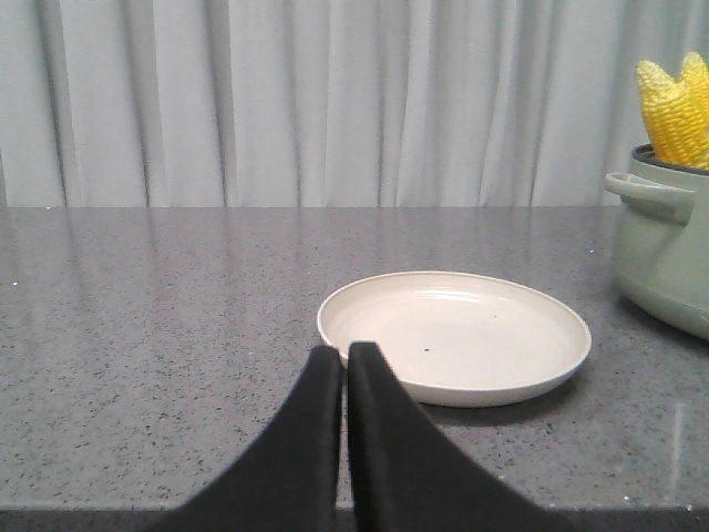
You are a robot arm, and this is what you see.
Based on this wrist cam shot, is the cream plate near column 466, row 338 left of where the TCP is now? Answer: no
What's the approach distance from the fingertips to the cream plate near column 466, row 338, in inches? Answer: About 10.2 in along the axis.
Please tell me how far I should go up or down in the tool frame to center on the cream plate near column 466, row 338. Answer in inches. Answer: It's 5.9 in down.
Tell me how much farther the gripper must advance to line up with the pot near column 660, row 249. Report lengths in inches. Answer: About 11.1 in, forward only.
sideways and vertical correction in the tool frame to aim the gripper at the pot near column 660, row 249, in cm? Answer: You'd move 24.6 cm to the right and 8.7 cm down.
